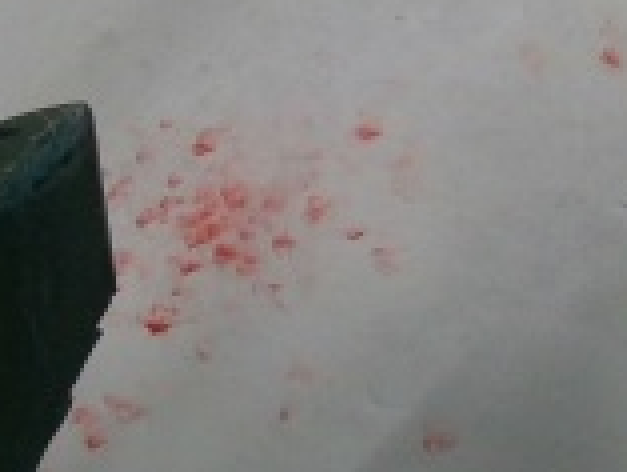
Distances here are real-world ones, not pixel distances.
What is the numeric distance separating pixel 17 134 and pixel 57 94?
0.309 feet

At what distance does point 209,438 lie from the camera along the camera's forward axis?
5.49 inches

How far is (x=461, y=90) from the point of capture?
0.158 m

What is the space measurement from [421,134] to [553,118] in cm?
2.4

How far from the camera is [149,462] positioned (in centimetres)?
14.0

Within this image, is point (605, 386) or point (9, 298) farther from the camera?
point (605, 386)

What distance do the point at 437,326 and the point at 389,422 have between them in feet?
0.056

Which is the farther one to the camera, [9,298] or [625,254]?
[625,254]

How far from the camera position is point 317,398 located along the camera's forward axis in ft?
0.452

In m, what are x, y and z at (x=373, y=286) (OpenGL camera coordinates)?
(0.010, -0.008, -0.144)

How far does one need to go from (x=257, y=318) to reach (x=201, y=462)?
0.081ft

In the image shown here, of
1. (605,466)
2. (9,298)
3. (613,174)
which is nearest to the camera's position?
(9,298)

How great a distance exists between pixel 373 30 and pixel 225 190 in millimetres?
44

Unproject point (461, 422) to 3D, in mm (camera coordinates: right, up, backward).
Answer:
(22, -28, -129)

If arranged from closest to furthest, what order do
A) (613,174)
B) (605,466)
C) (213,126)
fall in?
1. (605,466)
2. (613,174)
3. (213,126)

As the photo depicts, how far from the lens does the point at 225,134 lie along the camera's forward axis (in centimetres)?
16.8

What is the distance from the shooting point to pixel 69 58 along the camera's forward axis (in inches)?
7.47

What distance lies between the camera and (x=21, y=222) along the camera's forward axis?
0.279 ft

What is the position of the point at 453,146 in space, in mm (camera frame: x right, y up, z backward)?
(25, 16, -152)

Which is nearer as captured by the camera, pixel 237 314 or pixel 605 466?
pixel 605 466

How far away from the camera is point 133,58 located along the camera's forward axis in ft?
0.605

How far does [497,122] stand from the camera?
152 millimetres

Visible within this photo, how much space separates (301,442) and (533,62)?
79 mm
